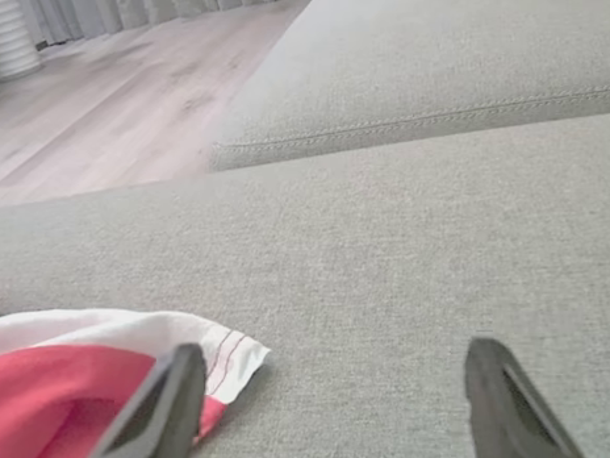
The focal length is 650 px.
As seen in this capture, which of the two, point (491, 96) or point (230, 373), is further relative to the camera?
point (491, 96)

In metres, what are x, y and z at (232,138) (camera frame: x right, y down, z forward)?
(-0.071, -0.086, 0.651)

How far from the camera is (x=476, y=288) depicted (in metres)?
0.248

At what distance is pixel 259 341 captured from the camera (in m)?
0.247

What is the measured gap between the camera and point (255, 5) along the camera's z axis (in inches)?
143.90

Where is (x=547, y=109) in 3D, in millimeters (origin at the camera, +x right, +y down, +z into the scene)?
(207, -101, 562)

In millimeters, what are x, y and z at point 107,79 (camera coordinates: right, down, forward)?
(-817, -609, 2803)

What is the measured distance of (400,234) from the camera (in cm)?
29.5

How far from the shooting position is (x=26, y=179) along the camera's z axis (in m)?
1.834

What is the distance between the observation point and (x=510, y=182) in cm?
32.4

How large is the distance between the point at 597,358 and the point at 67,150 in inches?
78.36

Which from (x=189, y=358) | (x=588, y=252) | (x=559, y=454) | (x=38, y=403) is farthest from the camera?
(x=588, y=252)

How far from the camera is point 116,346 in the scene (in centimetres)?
22.0

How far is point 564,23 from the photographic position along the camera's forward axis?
0.642 meters

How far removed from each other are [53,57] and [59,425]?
12.406ft

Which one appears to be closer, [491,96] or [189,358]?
[189,358]

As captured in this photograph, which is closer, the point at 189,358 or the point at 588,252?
the point at 189,358

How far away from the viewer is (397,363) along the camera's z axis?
0.219m

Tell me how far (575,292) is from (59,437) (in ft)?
0.610

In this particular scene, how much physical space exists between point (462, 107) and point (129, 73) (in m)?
2.439

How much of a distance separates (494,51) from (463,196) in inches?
13.82

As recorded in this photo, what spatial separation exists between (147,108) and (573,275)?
2111mm

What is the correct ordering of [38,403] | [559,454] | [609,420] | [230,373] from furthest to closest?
[230,373]
[38,403]
[609,420]
[559,454]
